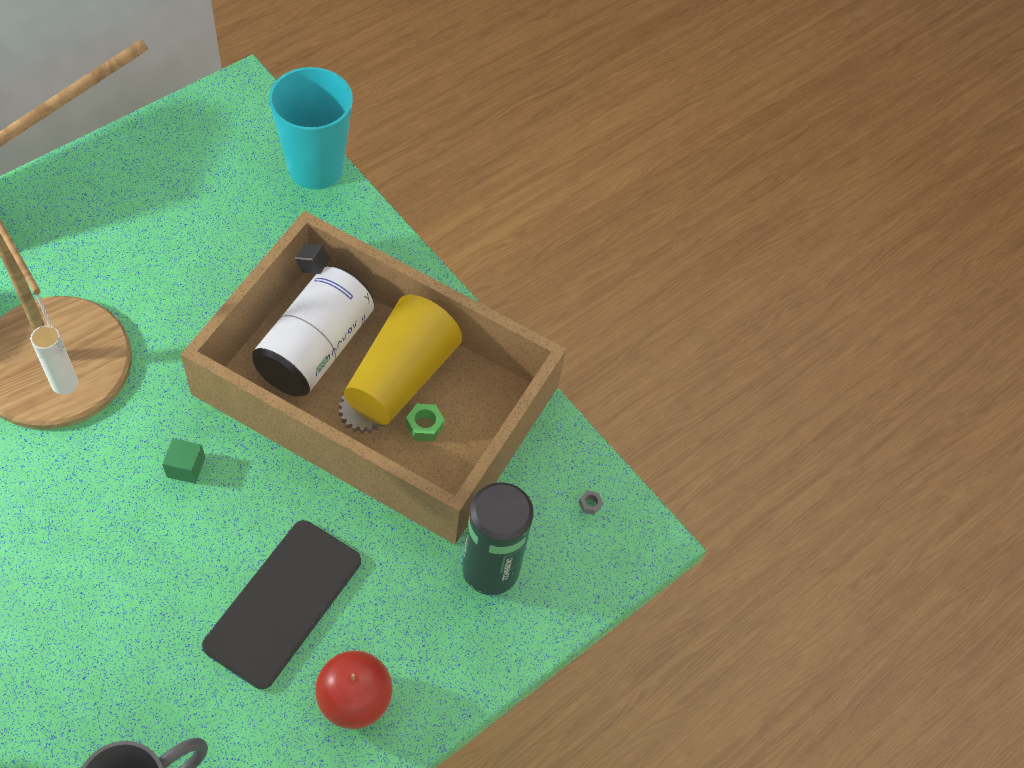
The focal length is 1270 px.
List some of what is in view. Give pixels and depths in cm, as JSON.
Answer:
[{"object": "battery", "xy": [54, 359], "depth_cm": 97.0}, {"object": "cup", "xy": [312, 107], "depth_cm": 135.4}]

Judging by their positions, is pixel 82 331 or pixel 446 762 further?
pixel 446 762

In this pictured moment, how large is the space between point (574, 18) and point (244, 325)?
63.76 inches

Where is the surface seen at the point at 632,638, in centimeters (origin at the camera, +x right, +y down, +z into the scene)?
(18.8, 39.6, 197.5)

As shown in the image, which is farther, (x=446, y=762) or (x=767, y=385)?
(x=767, y=385)

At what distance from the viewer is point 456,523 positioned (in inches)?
44.87

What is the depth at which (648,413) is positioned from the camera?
2.18 m

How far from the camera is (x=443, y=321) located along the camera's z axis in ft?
4.00

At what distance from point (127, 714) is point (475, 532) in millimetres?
335

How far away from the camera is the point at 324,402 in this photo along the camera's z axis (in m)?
1.24

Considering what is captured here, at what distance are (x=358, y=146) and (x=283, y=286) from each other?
119.5 centimetres

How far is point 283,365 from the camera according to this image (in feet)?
3.90

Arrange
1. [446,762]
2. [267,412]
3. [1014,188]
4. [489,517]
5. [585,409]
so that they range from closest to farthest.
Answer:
[489,517] < [267,412] < [446,762] < [585,409] < [1014,188]

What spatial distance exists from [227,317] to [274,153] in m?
0.27

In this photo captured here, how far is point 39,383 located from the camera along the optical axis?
121.1cm

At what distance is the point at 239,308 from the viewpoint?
1213mm

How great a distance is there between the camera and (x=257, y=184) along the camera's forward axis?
137.1 cm

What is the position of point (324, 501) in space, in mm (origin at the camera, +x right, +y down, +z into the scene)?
(-176, 110, 1191)
